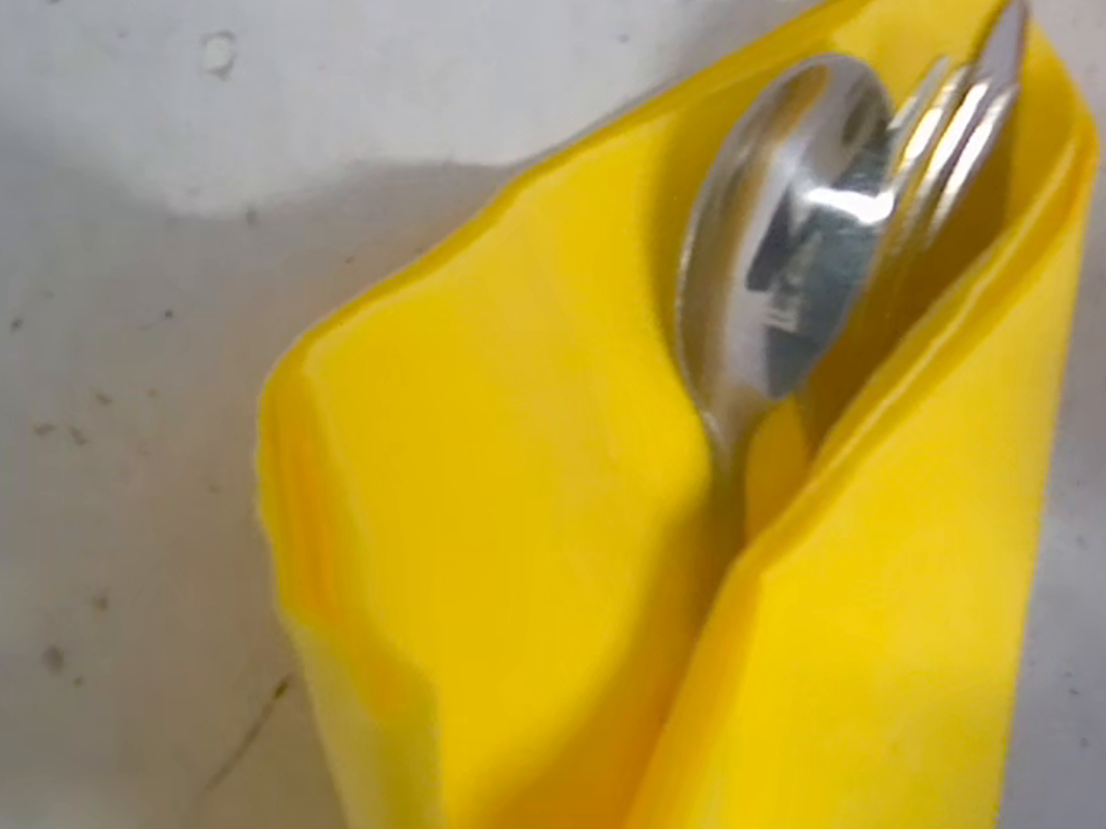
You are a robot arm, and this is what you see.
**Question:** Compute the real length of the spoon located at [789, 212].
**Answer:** 4.8 cm

